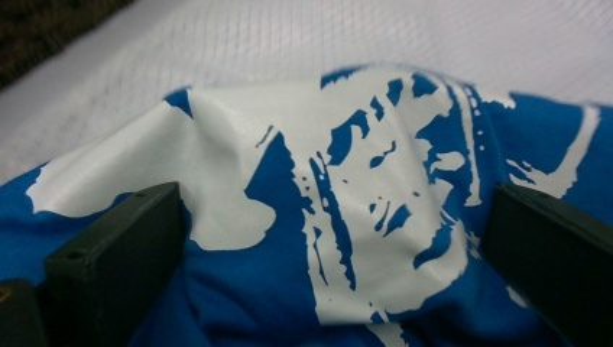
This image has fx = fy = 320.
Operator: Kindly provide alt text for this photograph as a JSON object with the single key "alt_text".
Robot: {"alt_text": "Close-up of a blue fabric with a white print between two dark gripper fingers, with a white textured surface behind it."}
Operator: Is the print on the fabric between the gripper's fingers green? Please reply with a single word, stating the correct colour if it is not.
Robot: White
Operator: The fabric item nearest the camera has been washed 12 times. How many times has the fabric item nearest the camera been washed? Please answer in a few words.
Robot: 12 times
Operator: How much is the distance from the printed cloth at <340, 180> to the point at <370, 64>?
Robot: Approx. 4.5 inches.
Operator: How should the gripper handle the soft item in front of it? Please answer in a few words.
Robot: Pinch a fold and lift gently.
